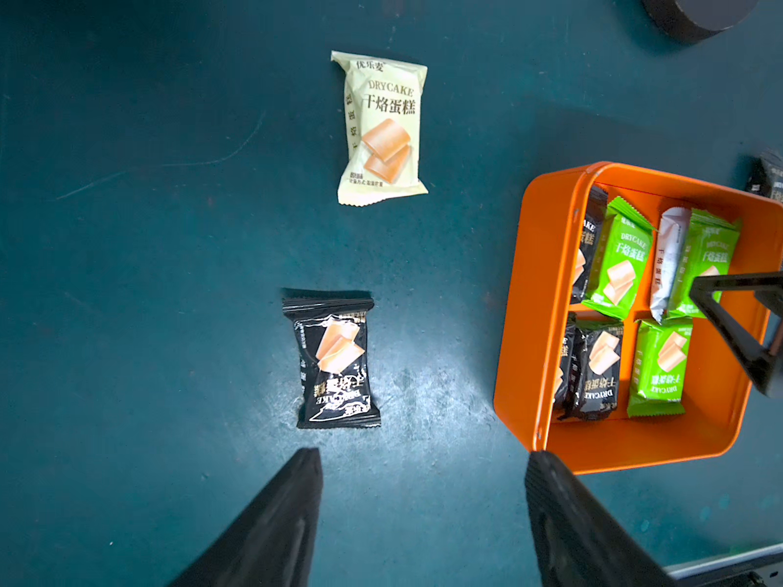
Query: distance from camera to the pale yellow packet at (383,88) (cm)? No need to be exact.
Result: 18 cm
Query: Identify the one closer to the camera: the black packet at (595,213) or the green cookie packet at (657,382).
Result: the black packet
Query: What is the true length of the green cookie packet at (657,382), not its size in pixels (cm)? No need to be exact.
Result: 8 cm
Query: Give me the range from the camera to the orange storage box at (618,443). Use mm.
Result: 248 mm
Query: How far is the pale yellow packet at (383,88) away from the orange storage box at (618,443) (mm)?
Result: 279 mm
